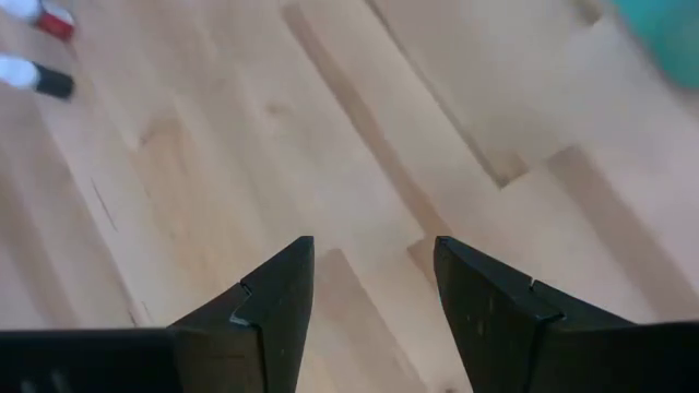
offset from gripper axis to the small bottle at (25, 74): Left 21 centimeters, up 5 centimeters.
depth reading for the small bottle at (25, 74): 21 centimeters.
